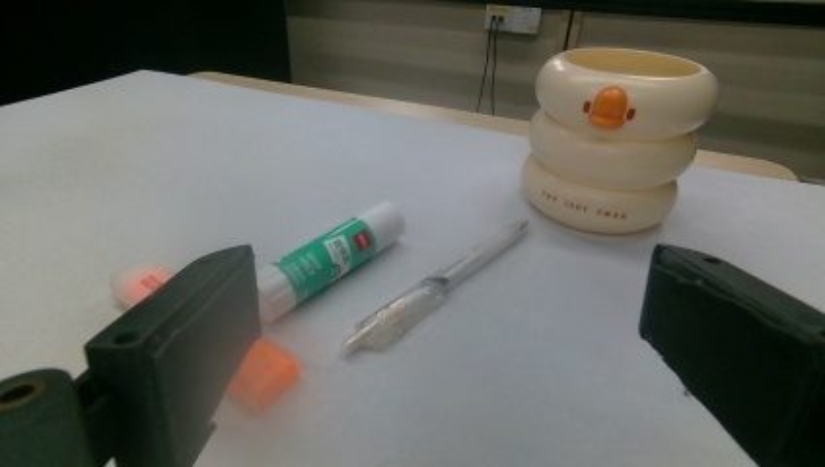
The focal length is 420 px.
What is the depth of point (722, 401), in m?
0.072
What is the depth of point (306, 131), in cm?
41.8
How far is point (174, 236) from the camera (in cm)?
27.0
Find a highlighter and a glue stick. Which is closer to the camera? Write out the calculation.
Highlighter: at (257, 374), depth ≈ 16.9 cm
Glue stick: at (331, 255), depth ≈ 22.0 cm
Compare the depths: 16.9 < 22.0
Closer: highlighter
